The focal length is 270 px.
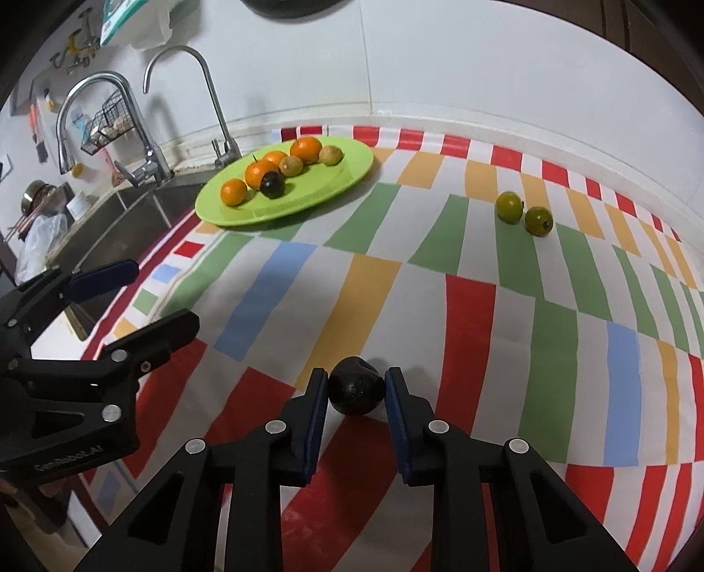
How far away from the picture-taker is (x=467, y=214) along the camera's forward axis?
228 millimetres

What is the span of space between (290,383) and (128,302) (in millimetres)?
217

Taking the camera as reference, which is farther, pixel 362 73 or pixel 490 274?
pixel 362 73

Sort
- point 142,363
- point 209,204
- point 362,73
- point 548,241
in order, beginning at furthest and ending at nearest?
point 362,73 → point 209,204 → point 548,241 → point 142,363

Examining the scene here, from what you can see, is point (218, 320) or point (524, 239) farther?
point (524, 239)

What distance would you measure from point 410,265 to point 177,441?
20.2cm

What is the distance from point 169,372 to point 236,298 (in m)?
0.077

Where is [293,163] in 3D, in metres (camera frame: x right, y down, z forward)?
(-0.074, -0.164, 0.284)

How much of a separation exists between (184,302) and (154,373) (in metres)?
0.067

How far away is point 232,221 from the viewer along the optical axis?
0.748ft

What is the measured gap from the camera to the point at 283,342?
0.164m

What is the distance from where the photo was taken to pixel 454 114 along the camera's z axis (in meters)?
0.301

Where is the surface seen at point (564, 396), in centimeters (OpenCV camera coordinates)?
(12.4, 5.6, 11.9)

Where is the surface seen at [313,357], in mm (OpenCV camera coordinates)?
(-25, 33, 156)

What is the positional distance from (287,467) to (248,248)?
0.672 ft

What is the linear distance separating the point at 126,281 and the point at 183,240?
0.478 ft

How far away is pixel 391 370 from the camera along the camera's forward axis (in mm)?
117

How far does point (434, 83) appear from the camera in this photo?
274mm

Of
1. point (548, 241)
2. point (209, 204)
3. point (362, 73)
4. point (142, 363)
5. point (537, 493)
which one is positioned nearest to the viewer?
point (537, 493)

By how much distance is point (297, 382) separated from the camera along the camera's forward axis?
14.7 cm

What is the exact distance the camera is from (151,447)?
12.3 centimetres

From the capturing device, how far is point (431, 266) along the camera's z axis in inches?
7.53

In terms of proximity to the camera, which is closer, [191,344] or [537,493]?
[537,493]

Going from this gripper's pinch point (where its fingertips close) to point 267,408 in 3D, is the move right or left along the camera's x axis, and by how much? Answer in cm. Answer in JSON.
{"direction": "left", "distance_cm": 5.1}

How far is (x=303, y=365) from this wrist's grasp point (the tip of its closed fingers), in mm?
40

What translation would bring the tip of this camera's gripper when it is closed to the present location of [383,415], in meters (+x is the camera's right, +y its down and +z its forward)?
(0.013, 0.022, 0.002)

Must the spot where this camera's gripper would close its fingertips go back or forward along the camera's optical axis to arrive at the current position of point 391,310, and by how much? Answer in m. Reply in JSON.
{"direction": "forward", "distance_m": 0.042}
